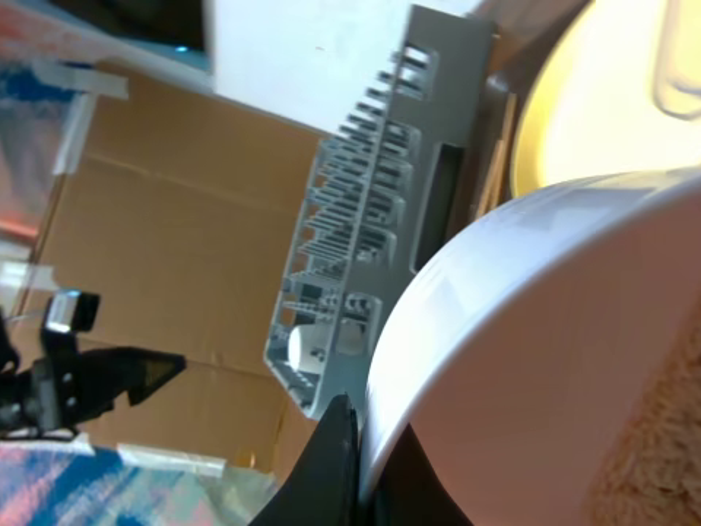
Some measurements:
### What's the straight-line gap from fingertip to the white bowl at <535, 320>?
about 50 millimetres

